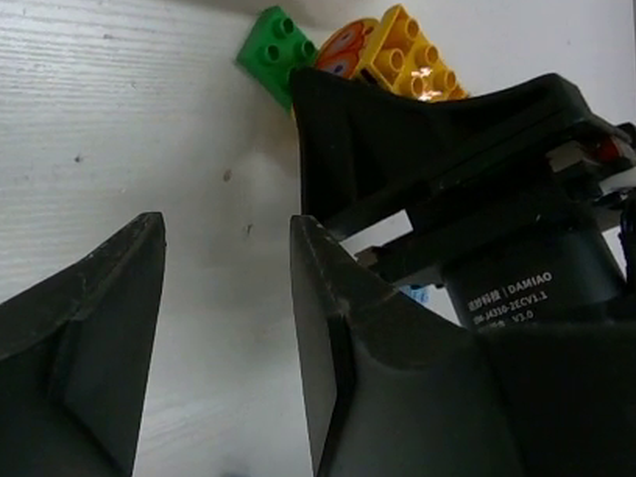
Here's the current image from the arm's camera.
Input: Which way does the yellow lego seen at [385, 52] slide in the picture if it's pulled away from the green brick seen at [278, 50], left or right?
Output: Right.
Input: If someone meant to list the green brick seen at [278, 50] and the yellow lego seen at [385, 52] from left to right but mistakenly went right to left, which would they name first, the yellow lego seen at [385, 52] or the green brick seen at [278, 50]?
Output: The yellow lego.
